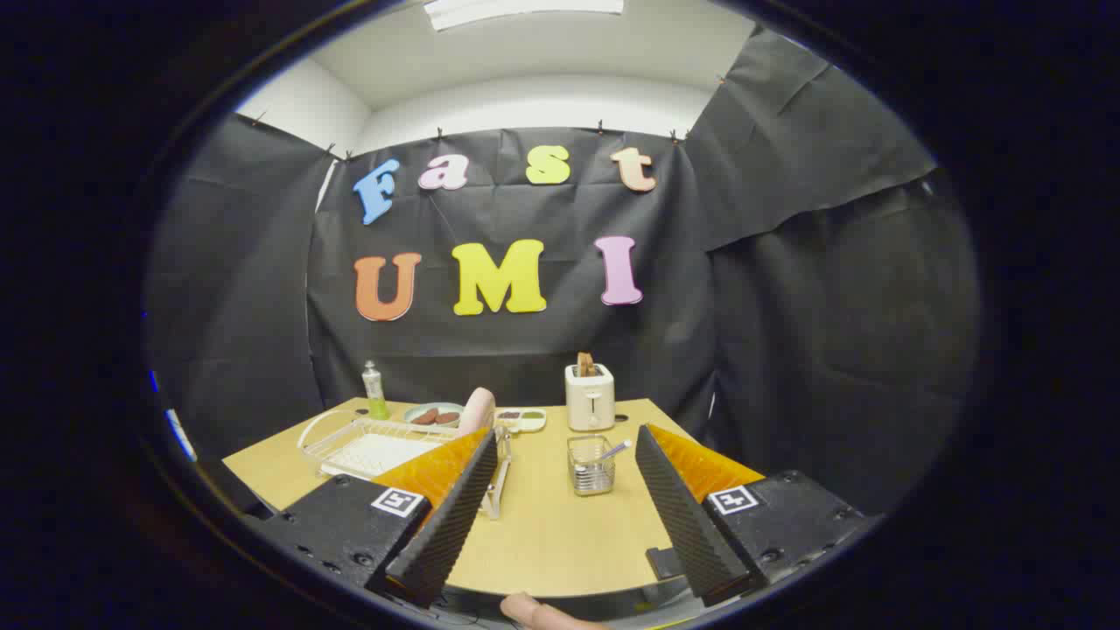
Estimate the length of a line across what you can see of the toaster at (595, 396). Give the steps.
Physical size ≈ 12.4 cm
Edge pixels: (566, 398), (614, 395)
Size in pixels = sqrt((614 - 566)^2 + (398 - 395)^2) = 48 px
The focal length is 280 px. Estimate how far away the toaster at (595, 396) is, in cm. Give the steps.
Depth = focal length * physical size / size in pixels = 280 * 12.4 / 48 = 72.3 cm
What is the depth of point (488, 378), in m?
1.00
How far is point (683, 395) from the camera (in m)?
1.08
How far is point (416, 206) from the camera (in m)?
0.97
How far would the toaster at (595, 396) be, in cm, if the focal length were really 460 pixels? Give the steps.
Depth = focal length * physical size / size in pixels = 460 * 12.4 / 48 = 118.8 cm
